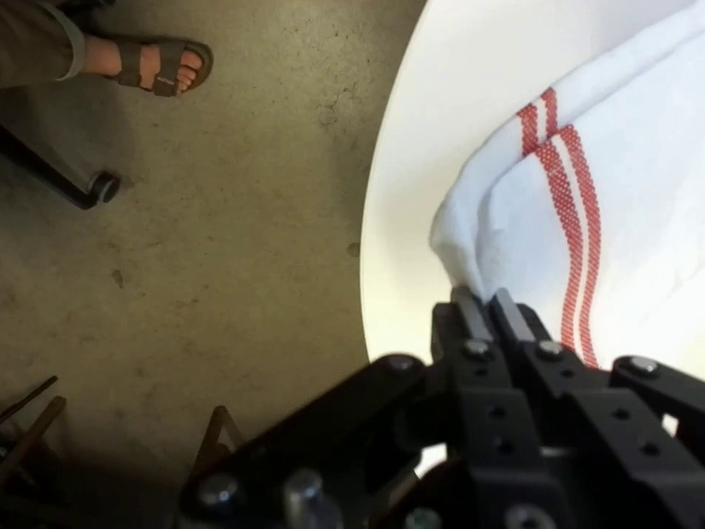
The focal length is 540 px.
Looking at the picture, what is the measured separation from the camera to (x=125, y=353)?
5.136ft

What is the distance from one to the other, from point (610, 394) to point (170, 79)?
3.812 feet

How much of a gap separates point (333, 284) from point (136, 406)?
0.787 meters

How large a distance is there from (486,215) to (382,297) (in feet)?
0.891

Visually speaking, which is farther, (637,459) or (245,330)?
(245,330)

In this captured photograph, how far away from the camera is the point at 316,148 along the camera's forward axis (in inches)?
45.97

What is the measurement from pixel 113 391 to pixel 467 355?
1.727 meters

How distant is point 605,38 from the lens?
12.33 inches

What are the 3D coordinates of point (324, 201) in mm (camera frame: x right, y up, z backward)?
(-61, 142, -1224)

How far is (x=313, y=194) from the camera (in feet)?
4.005

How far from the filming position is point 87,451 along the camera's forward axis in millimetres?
1799

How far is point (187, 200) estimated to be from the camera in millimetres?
1290

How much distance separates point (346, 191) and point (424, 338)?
79.2 cm

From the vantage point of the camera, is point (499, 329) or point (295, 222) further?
point (295, 222)

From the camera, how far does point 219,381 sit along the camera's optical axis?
1559 mm

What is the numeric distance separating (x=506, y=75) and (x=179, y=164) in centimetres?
104.4

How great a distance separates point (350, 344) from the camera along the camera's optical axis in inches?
55.85

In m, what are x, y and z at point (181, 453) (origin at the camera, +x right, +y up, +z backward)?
(-0.542, -0.601, -1.740)

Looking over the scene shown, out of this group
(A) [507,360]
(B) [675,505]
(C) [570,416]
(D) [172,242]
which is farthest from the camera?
(D) [172,242]

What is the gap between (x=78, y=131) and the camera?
1.257 meters

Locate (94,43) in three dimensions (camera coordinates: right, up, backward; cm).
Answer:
(-49.2, 42.2, -105.5)

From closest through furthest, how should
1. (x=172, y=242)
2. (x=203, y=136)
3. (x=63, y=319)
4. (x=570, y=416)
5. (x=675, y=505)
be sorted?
(x=675, y=505)
(x=570, y=416)
(x=203, y=136)
(x=172, y=242)
(x=63, y=319)

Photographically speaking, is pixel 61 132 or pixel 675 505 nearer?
pixel 675 505
